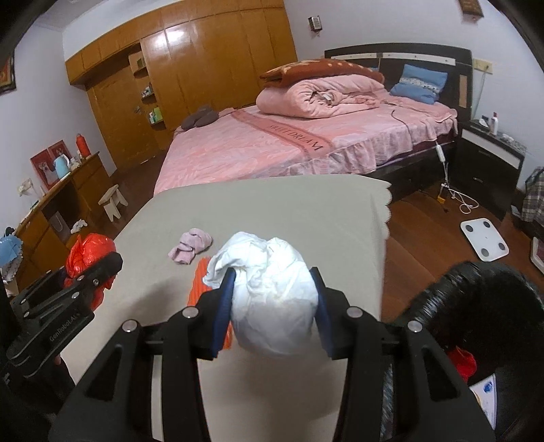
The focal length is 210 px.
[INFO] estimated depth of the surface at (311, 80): 895 mm.
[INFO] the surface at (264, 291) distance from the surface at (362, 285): 177 mm.
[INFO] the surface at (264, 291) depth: 97 mm.
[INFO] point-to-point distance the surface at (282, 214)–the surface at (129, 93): 3755 mm.
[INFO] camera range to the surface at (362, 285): 227 mm.
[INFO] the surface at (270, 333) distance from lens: 86 mm.
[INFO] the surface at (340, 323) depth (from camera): 71 mm.
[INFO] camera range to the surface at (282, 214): 352 mm.
